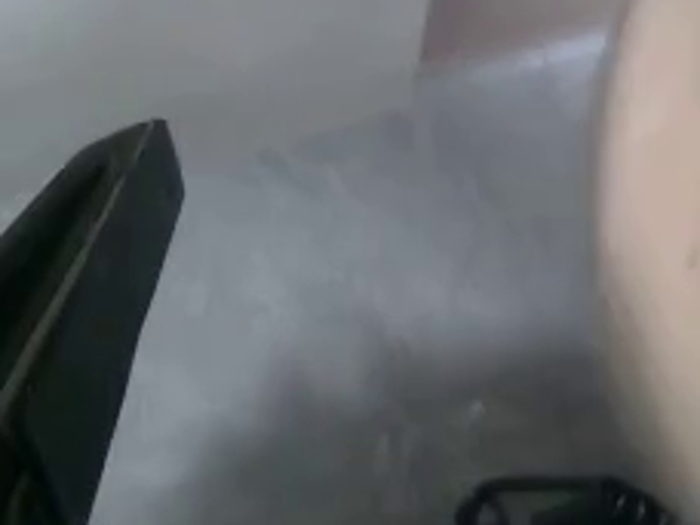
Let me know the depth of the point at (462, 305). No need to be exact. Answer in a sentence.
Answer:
The camera is separated from the point at (462, 305) by 71 cm.
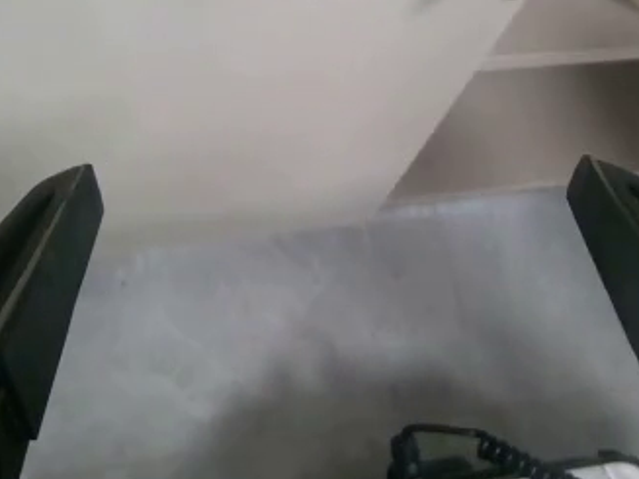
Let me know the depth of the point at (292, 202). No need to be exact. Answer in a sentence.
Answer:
The camera is separated from the point at (292, 202) by 64 cm.
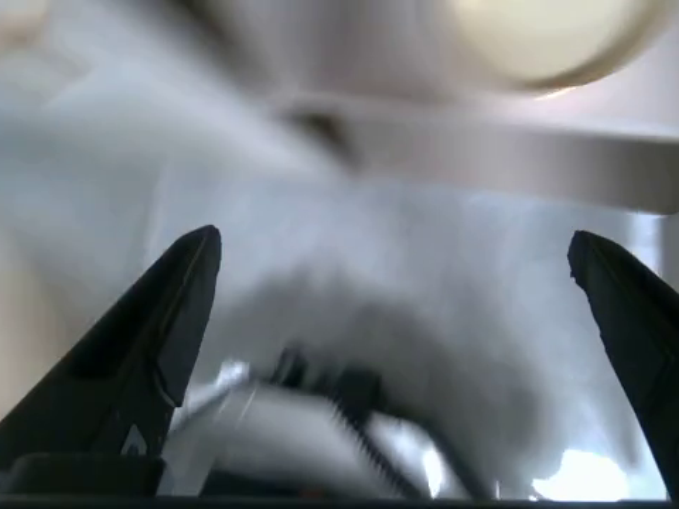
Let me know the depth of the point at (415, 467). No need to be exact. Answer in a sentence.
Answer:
The camera is separated from the point at (415, 467) by 51 cm.
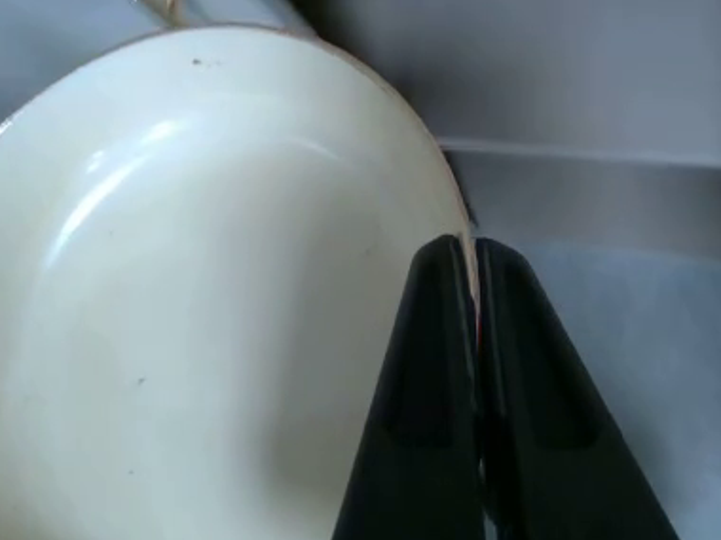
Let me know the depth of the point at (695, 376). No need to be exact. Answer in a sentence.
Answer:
The camera is separated from the point at (695, 376) by 78 cm.
